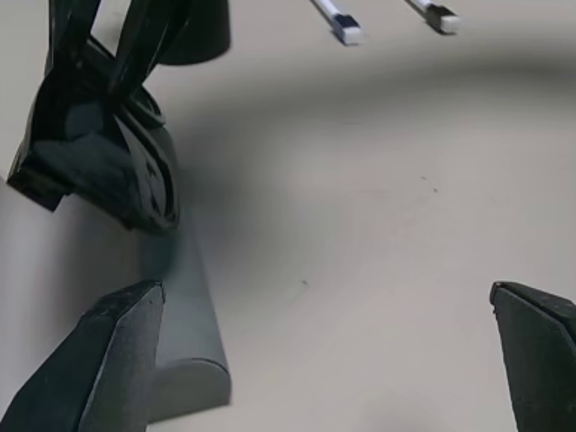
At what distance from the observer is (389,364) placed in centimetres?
19.9

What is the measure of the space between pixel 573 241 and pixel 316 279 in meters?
0.111

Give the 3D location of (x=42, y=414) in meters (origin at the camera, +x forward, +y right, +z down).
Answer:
(0.082, -0.035, 0.029)

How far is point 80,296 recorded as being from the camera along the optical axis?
0.226 m

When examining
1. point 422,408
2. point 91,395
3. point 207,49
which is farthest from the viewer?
point 207,49

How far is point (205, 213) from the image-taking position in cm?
27.9

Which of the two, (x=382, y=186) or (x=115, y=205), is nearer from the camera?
(x=115, y=205)

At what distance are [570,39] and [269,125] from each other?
24.1 cm

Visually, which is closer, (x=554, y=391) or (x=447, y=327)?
(x=554, y=391)

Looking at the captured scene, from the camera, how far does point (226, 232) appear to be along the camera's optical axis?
10.44 inches

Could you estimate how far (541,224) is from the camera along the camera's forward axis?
0.258m

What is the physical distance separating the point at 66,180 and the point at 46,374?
0.347ft

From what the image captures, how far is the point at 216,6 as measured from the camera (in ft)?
1.425

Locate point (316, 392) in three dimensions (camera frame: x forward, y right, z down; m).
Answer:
(0.191, 0.009, 0.059)

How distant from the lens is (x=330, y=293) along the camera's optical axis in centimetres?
23.0

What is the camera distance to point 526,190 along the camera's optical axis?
0.918 feet

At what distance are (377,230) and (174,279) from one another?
9.7cm
